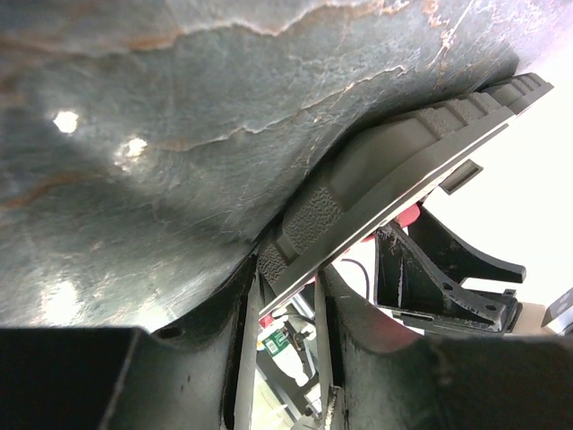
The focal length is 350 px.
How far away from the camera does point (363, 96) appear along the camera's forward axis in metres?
0.09

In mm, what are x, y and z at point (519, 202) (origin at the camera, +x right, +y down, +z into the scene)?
(473, -27, 722)

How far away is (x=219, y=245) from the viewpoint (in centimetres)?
11.6

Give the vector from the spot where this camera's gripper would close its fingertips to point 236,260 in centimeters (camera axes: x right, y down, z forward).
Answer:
(-2.2, 0.0, 0.5)

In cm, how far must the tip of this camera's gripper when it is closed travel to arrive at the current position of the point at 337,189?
6.0

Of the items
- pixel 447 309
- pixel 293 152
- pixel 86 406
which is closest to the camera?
pixel 86 406

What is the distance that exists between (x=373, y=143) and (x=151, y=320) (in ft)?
0.37

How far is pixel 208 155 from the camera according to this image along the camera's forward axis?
6.1cm

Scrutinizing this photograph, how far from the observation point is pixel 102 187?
4.9 centimetres

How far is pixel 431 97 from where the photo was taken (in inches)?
5.34

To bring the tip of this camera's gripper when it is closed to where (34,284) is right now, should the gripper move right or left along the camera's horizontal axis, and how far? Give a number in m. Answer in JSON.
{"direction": "left", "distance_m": 0.042}

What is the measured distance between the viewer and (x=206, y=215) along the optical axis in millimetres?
85

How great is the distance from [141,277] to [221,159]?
0.05m

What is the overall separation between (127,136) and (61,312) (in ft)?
0.18

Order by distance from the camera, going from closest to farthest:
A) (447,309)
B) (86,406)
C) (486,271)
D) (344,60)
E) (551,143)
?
(86,406)
(344,60)
(447,309)
(486,271)
(551,143)

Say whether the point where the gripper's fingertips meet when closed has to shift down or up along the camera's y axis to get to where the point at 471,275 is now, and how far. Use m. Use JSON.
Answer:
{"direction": "down", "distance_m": 0.038}

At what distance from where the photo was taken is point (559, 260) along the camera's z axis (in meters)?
0.71

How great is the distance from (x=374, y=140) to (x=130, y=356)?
3.26 inches

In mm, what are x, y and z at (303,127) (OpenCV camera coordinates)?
(2, -20, 78)

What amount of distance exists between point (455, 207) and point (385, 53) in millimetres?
786

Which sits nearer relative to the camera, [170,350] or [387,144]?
[170,350]

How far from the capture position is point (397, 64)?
0.08m

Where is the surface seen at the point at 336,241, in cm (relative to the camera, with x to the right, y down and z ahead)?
(1.3, 0.7, 10.0)

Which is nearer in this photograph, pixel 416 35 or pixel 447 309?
pixel 416 35

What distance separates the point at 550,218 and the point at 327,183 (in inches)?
31.17

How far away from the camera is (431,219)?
0.35 m
